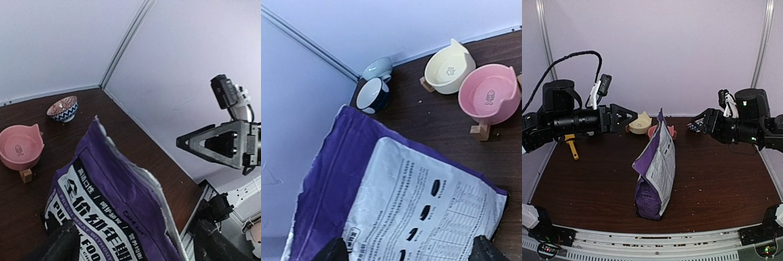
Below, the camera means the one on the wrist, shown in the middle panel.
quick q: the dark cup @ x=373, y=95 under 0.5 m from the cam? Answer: no
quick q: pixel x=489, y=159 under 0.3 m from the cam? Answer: no
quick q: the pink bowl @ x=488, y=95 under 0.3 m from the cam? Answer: no
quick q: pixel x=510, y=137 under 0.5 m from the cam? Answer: yes
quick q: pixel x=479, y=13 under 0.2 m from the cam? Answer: no
